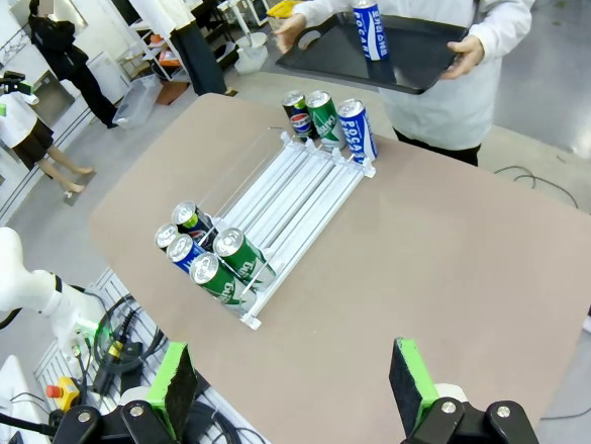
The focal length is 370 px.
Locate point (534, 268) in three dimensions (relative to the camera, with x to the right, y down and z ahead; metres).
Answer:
(0.378, 0.071, 0.491)

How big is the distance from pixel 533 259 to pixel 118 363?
3.132ft

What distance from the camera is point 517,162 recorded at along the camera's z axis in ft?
5.27

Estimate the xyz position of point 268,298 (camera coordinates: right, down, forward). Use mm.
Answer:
(-48, 135, 635)

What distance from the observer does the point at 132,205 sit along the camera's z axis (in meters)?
0.95

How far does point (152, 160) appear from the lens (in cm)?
104.3

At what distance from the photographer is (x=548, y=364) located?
40.7cm

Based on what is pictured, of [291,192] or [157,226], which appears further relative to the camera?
[157,226]

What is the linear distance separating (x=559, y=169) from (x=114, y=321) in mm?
1996

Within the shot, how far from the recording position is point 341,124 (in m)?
0.67

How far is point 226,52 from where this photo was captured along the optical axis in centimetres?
303.6

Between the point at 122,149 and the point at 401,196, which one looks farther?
the point at 122,149

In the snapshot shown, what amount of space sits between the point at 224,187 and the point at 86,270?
201.9 cm

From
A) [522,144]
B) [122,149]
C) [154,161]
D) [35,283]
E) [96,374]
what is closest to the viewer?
[35,283]

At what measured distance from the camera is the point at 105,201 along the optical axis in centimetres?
102.3

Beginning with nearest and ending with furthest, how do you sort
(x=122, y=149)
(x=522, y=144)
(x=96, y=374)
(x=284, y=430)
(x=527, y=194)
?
(x=284, y=430), (x=527, y=194), (x=96, y=374), (x=522, y=144), (x=122, y=149)

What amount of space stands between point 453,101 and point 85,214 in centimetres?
285.7

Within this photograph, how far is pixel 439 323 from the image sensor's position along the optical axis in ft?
1.66

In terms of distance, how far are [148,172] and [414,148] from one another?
0.74 meters

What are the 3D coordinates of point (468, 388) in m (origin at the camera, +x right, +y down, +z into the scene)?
(0.242, 0.232, 0.438)

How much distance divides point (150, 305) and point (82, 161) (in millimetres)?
3276

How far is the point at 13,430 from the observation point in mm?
767

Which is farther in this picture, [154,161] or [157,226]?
[154,161]
